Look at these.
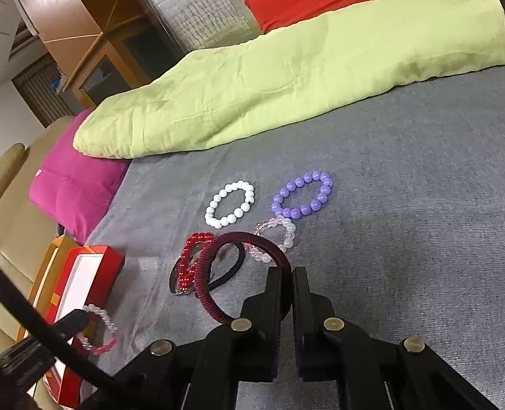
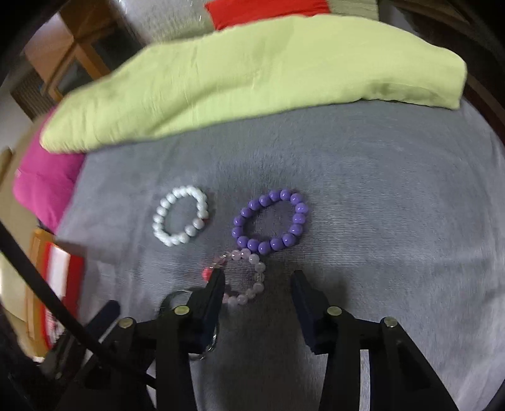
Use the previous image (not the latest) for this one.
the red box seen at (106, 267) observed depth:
32.8 centimeters
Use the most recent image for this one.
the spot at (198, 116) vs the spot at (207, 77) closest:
the spot at (207, 77)
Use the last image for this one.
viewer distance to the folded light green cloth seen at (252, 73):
19.8 centimeters
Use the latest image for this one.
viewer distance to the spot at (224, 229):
16.5 centimeters
